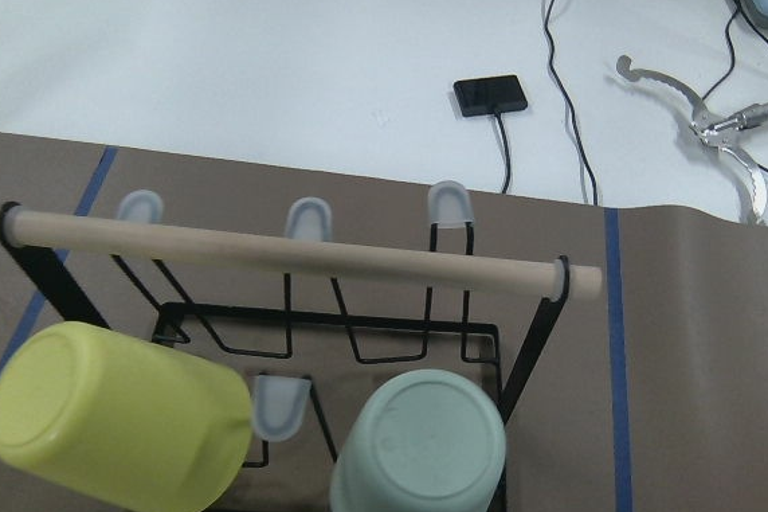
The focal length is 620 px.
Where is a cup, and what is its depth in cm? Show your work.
Position in the image: (419, 465)
Edges: (346, 439), (489, 502)
Span in pixels = √((489 − 346)² + (502 − 439)²) = 156 px
True span ≈ 5.8 cm
Distance from the camera = focal length × true span ÷ span in pixels = 620 × 5.8 ÷ 156 = 23.1 cm
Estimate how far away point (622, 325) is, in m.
0.44
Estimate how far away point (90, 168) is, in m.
0.48
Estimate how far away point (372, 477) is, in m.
0.22
